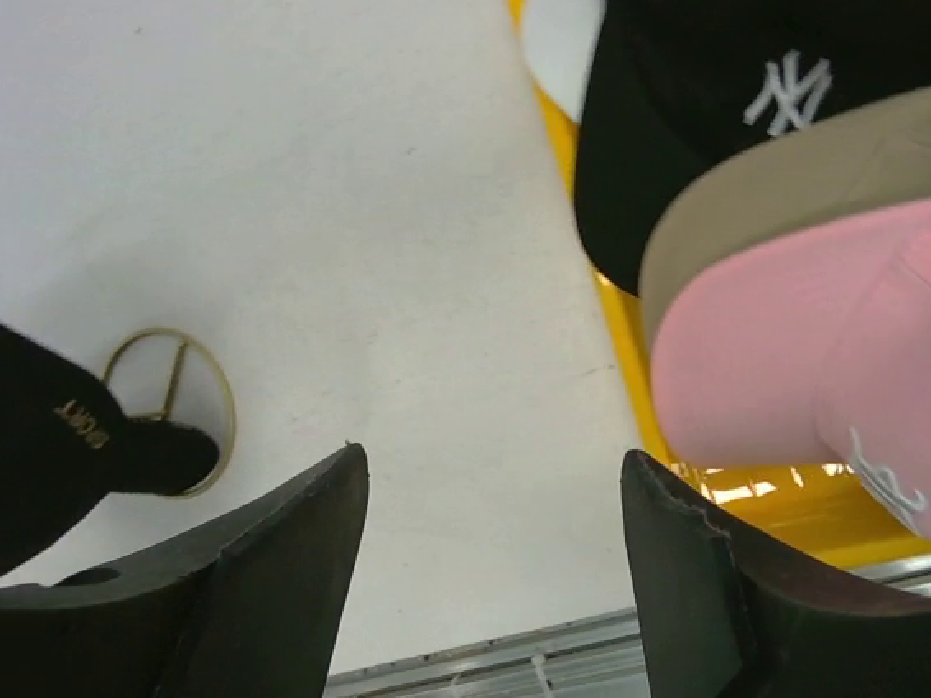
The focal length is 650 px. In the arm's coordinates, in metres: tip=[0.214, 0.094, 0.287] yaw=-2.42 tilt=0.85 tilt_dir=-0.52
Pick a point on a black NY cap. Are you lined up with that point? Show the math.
Black NY cap: pixel (704, 73)
Spot straight below the gripper: (646, 392)
Offset right in the image: about 0.030 m
Offset up in the image: about 0.146 m
Image right, in the arm's axes = (cos(yaw), sin(yaw)) = (cos(-2.42), sin(-2.42)) = (-0.751, -0.661)
Image up, in the arm's axes = (-sin(yaw), cos(yaw)) = (0.661, -0.751)
Move = offset right * image right + offset up * image up = 0.030 * (-0.751, -0.661) + 0.146 * (0.661, -0.751) = (0.074, -0.129) m
New position = tip + move = (0.214, 0.094) + (0.074, -0.129) = (0.288, -0.035) m
Length of the move = sqrt(0.074^2 + (-0.129)^2) = 0.149 m
Lined up (within 0.02 m)? 0.149 >= 0.02, so no
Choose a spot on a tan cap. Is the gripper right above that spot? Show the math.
Tan cap: pixel (926, 142)
Spot straight below the gripper: (646, 392)
Offset right in the image: about 0.117 m
Offset up in the image: about 0.107 m
Image right, in the arm's axes = (cos(yaw), sin(yaw)) = (cos(-2.42), sin(-2.42)) = (-0.751, -0.661)
Image up, in the arm's axes = (-sin(yaw), cos(yaw)) = (0.661, -0.751)
Move = offset right * image right + offset up * image up = 0.117 * (-0.751, -0.661) + 0.107 * (0.661, -0.751) = (-0.017, -0.158) m
New position = tip + move = (0.214, 0.094) + (-0.017, -0.158) = (0.197, -0.064) m
Length of the move = sqrt((-0.017)^2 + (-0.158)^2) = 0.159 m
Lined up (within 0.02 m)? 0.159 >= 0.02, so no
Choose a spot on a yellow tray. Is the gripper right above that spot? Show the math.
Yellow tray: pixel (813, 507)
Spot straight below the gripper: (646, 392)
Offset right in the image: about 0.090 m
Offset up in the image: about -0.070 m
Image right, in the arm's axes = (cos(yaw), sin(yaw)) = (cos(-2.42), sin(-2.42)) = (-0.751, -0.661)
Image up, in the arm's axes = (-sin(yaw), cos(yaw)) = (0.661, -0.751)
Move = offset right * image right + offset up * image up = 0.090 * (-0.751, -0.661) + (-0.070) * (0.661, -0.751) = (-0.114, -0.007) m
New position = tip + move = (0.214, 0.094) + (-0.114, -0.007) = (0.100, 0.087) m
Length of the move = sqrt((-0.114)^2 + (-0.007)^2) = 0.114 m
Lined up (within 0.02 m)? 0.114 >= 0.02, so no
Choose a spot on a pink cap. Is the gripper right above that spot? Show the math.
Pink cap: pixel (872, 343)
Spot straight below the gripper: (646, 392)
Offset right in the image: about 0.098 m
Offset up in the image: about 0.028 m
Image right, in the arm's axes = (cos(yaw), sin(yaw)) = (cos(-2.42), sin(-2.42)) = (-0.751, -0.661)
Image up, in the arm's axes = (-sin(yaw), cos(yaw)) = (0.661, -0.751)
Move = offset right * image right + offset up * image up = 0.098 * (-0.751, -0.661) + 0.028 * (0.661, -0.751) = (-0.055, -0.086) m
New position = tip + move = (0.214, 0.094) + (-0.055, -0.086) = (0.159, 0.008) m
Length of the move = sqrt((-0.055)^2 + (-0.086)^2) = 0.102 m
Lined up (within 0.02 m)? 0.102 >= 0.02, so no
